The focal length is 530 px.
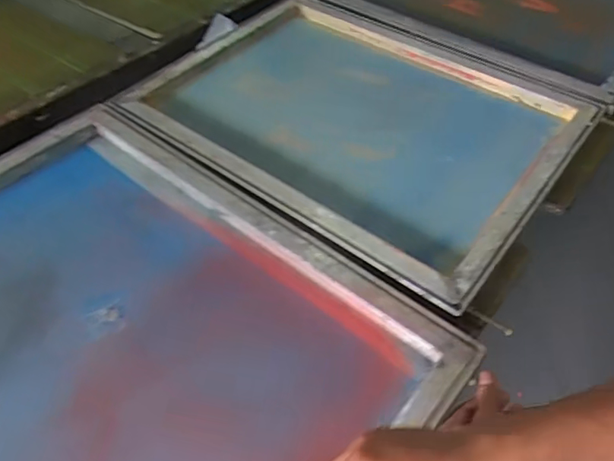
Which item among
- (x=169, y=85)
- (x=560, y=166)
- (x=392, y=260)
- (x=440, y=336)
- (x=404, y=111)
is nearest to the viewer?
(x=440, y=336)

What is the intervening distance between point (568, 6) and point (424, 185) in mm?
625

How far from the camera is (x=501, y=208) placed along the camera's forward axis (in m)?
0.697

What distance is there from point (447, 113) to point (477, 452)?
21.93 inches

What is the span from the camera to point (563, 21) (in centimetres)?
104.4

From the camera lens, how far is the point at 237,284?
680 mm

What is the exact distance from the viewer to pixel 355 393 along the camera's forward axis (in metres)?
0.600

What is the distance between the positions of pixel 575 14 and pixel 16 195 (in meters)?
1.071

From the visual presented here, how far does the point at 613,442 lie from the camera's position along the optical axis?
33.2 centimetres

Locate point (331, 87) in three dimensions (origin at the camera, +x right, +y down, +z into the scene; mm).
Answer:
(42, -234, 861)

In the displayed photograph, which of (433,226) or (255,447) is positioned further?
(433,226)

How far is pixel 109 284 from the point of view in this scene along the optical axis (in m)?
0.683

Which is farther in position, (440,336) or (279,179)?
(279,179)

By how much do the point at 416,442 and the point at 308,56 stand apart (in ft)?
2.397

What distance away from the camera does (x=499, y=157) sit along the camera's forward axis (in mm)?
792

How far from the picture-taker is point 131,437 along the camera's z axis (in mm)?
580

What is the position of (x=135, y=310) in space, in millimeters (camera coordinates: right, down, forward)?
(-198, 93, 661)

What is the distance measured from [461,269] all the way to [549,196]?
0.189 metres

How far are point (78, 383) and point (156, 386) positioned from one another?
0.081 meters

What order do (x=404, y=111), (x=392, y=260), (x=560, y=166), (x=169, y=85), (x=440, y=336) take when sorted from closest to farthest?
(x=440, y=336)
(x=392, y=260)
(x=560, y=166)
(x=404, y=111)
(x=169, y=85)

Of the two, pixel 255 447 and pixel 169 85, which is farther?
pixel 169 85

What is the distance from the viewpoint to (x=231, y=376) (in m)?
0.621

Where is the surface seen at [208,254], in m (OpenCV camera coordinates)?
(-0.124, 0.030, 0.711)
